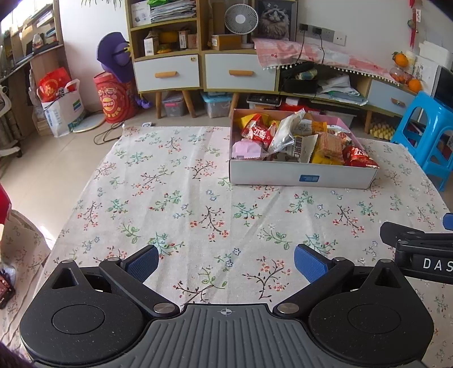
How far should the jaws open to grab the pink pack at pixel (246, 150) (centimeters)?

4.4cm

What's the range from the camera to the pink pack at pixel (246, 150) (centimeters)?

28.5cm

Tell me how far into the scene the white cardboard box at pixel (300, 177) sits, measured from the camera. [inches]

12.2in

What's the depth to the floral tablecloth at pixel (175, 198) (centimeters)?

31.6cm

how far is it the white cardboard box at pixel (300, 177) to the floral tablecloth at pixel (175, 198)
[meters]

0.193m

